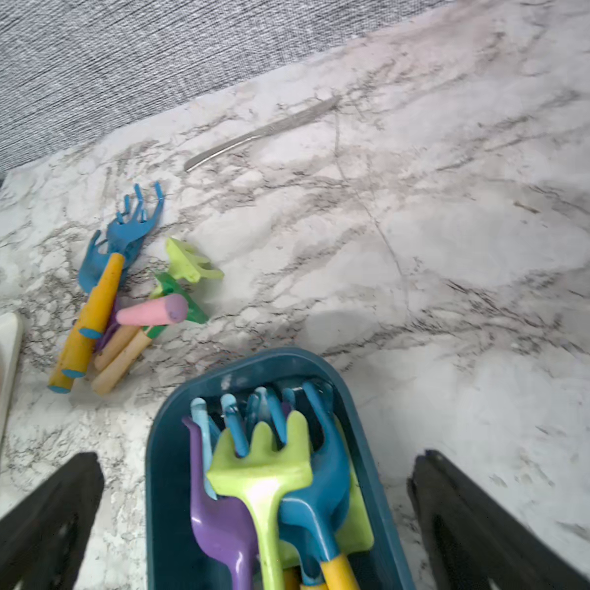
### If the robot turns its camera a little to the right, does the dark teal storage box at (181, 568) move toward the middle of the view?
no

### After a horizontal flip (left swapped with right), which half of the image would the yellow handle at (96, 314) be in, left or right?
right

